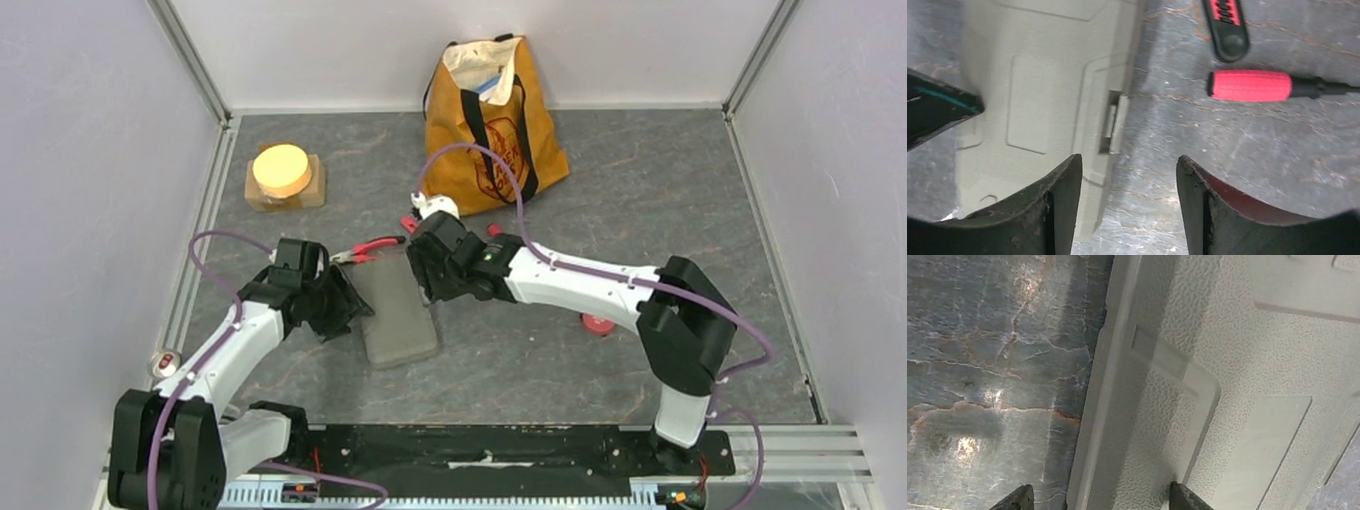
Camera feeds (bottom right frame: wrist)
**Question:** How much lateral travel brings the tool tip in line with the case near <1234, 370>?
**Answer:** right 42 millimetres

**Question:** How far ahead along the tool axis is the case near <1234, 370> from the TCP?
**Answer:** approximately 18 millimetres

